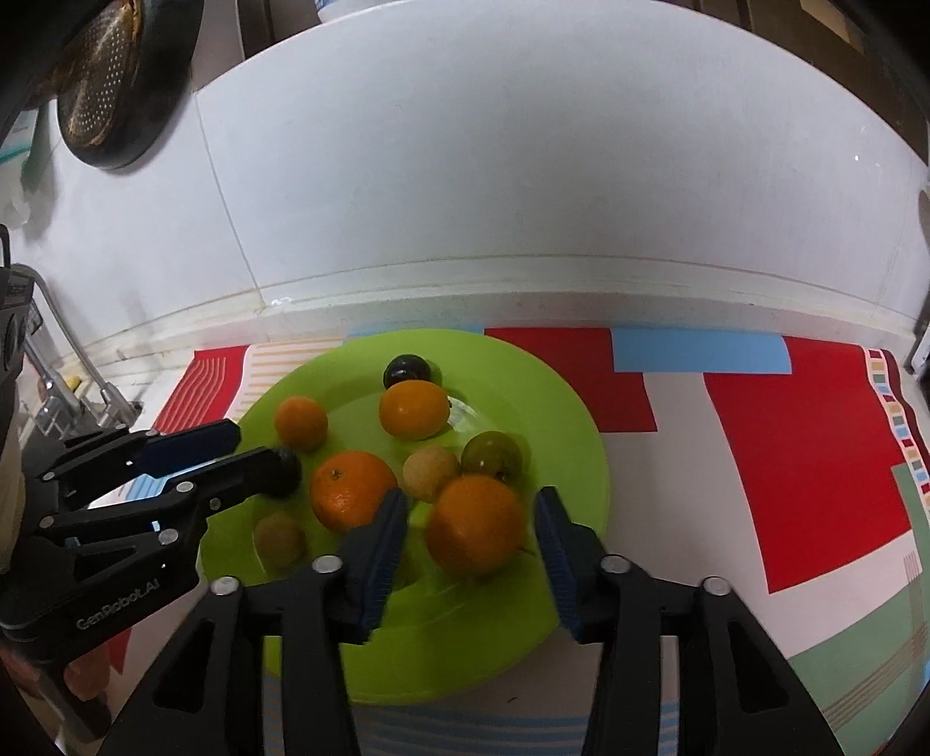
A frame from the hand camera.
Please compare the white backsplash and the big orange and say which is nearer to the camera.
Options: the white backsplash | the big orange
the big orange
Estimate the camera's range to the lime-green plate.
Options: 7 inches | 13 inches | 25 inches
7 inches
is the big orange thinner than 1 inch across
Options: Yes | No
No
